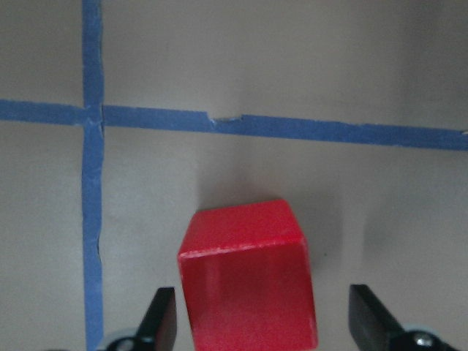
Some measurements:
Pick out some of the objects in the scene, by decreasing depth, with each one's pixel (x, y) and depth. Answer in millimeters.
blue tape: [248, 125]; 164 mm
blue tape: [9, 110]; 164 mm
blue tape: [93, 75]; 160 mm
red cube: [245, 270]; 127 mm

